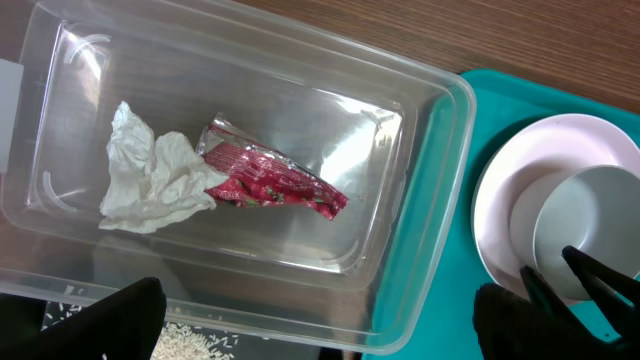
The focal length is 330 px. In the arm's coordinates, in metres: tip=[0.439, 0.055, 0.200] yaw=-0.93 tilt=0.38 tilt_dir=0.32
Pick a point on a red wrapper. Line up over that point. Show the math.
Red wrapper: at (270, 181)
Spot straight below the gripper: (293, 203)
Error right in the picture ≈ -0.018 m
Error up in the picture ≈ 0.017 m
Picture right, in the arm's axes = (cos(yaw), sin(yaw)) = (cos(-0.93), sin(-0.93)) = (0.598, -0.802)
Picture up, in the arm's axes = (-sin(yaw), cos(yaw)) = (0.802, 0.598)
Move = error right · picture right + error up · picture up = -0.018 · (0.598, -0.802) + 0.017 · (0.802, 0.598) = (0.003, 0.025) m
Target = tip + move = (0.439, 0.055) + (0.003, 0.025) = (0.442, 0.080) m
Length of the move = √(0.003² + 0.025²) = 0.025 m
Lined up before the move (within 0.02 m)? 0.025 ≥ 0.02, so no
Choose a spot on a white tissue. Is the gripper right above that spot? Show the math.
White tissue: at (163, 176)
Spot straight below the gripper: (293, 203)
Error right in the picture ≈ -0.095 m
Error up in the picture ≈ 0.023 m
Picture right, in the arm's axes = (cos(yaw), sin(yaw)) = (cos(-0.93), sin(-0.93)) = (0.598, -0.802)
Picture up, in the arm's axes = (-sin(yaw), cos(yaw)) = (0.802, 0.598)
Move = error right · picture right + error up · picture up = -0.095 · (0.598, -0.802) + 0.023 · (0.802, 0.598) = (-0.038, 0.090) m
Target = tip + move = (0.439, 0.055) + (-0.038, 0.090) = (0.401, 0.145) m
Length of the move = √((-0.038)² + 0.090²) = 0.098 m
Lined up (within 0.02 m)? 0.098 ≥ 0.02, so no
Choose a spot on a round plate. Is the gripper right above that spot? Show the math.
Round plate: at (570, 141)
Spot straight below the gripper: (293, 203)
Error right in the picture ≈ 0.269 m
Error up in the picture ≈ 0.055 m
Picture right, in the arm's axes = (cos(yaw), sin(yaw)) = (cos(-0.93), sin(-0.93)) = (0.598, -0.802)
Picture up, in the arm's axes = (-sin(yaw), cos(yaw)) = (0.802, 0.598)
Move = error right · picture right + error up · picture up = 0.269 · (0.598, -0.802) + 0.055 · (0.802, 0.598) = (0.205, -0.183) m
Target = tip + move = (0.439, 0.055) + (0.205, -0.183) = (0.644, -0.128) m
Length of the move = √(0.205² + (-0.183)²) = 0.275 m
Lined up (within 0.02 m)? 0.275 ≥ 0.02, so no
